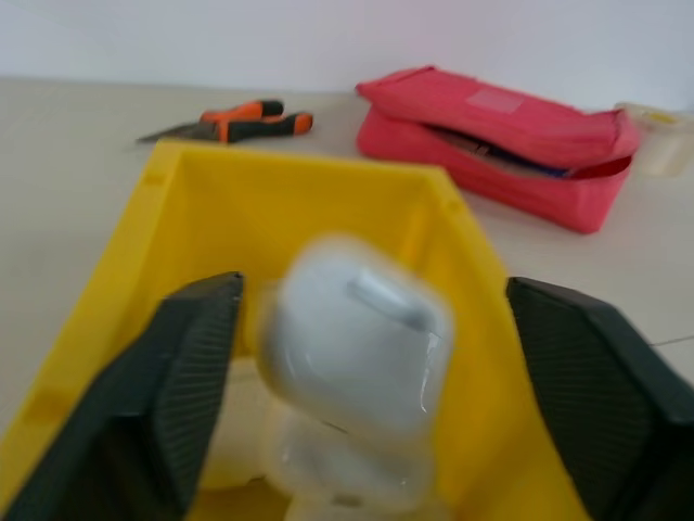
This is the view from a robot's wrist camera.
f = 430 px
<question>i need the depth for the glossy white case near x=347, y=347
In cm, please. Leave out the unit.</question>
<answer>9.7</answer>
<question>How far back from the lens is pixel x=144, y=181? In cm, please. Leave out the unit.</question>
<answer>14.5</answer>
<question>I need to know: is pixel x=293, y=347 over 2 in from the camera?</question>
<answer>yes</answer>
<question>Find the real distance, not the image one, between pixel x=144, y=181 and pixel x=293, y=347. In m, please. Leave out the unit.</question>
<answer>0.088</answer>
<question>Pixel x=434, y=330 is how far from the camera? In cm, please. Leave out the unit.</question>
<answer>10.1</answer>
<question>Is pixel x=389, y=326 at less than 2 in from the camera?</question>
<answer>no</answer>
